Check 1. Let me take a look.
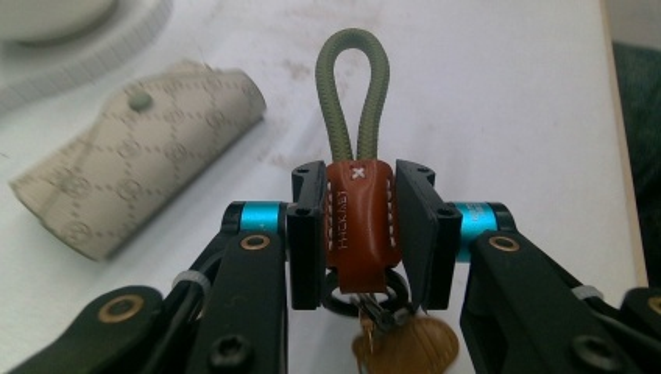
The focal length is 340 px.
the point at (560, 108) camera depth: 0.18 meters.
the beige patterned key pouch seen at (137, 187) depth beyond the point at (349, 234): 0.04 meters.
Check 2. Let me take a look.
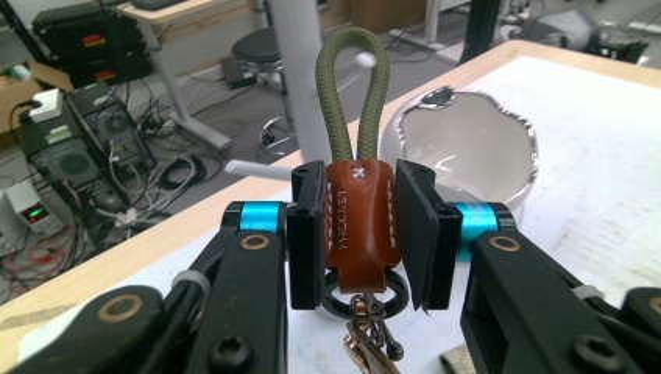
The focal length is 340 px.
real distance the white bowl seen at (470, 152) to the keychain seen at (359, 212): 0.28 meters.
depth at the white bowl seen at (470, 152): 0.34 meters.
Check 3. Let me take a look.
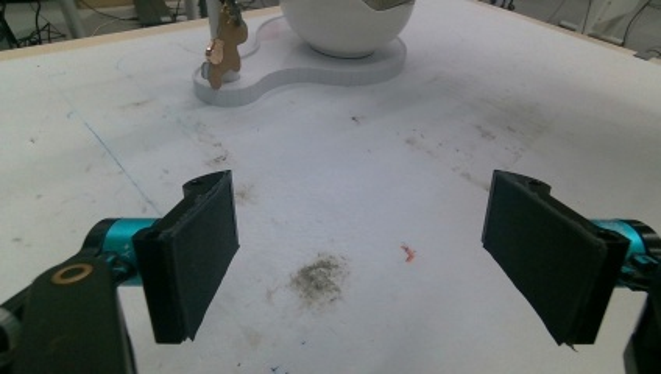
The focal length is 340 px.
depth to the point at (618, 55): 0.51 meters.
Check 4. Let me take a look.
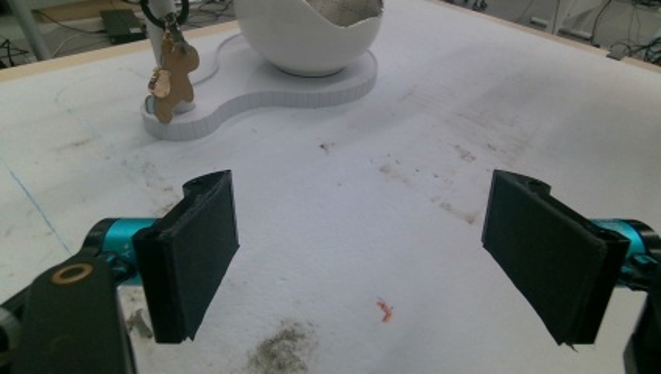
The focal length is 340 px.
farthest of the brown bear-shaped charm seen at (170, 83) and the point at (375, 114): The point at (375, 114).
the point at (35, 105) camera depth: 0.27 meters.
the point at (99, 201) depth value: 0.20 meters.
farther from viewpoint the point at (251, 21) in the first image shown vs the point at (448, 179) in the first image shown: The point at (251, 21) in the first image shown.
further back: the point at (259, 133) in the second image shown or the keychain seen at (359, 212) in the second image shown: The point at (259, 133) in the second image shown.
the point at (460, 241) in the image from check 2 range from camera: 0.08 meters.
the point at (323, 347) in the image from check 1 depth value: 0.13 meters.
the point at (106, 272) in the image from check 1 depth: 0.15 meters.
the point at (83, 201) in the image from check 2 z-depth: 1.23 meters.
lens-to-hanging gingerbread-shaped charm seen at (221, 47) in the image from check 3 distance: 0.26 meters.
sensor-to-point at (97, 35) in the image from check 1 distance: 0.23 meters.
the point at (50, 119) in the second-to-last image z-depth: 0.25 meters.
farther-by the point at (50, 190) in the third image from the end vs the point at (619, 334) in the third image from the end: 1.25 meters.
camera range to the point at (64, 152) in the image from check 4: 0.23 meters.
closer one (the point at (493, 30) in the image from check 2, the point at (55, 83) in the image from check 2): The point at (493, 30) in the image from check 2.
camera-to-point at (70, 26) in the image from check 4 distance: 1.90 meters.
